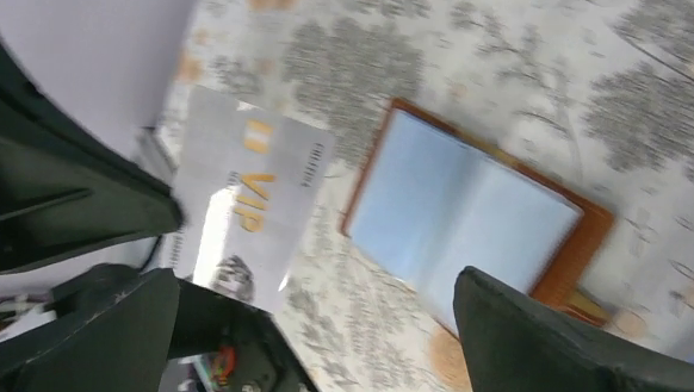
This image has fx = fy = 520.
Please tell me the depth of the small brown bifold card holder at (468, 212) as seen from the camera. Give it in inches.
11.6in, roughly.

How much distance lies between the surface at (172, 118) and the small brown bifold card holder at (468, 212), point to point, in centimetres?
About 43.0cm.

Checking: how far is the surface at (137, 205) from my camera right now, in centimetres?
That's 19.4cm.

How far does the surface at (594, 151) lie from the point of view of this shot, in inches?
Its depth is about 10.1in.

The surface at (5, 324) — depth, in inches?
It's 26.3in away.

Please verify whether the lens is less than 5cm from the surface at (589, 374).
no

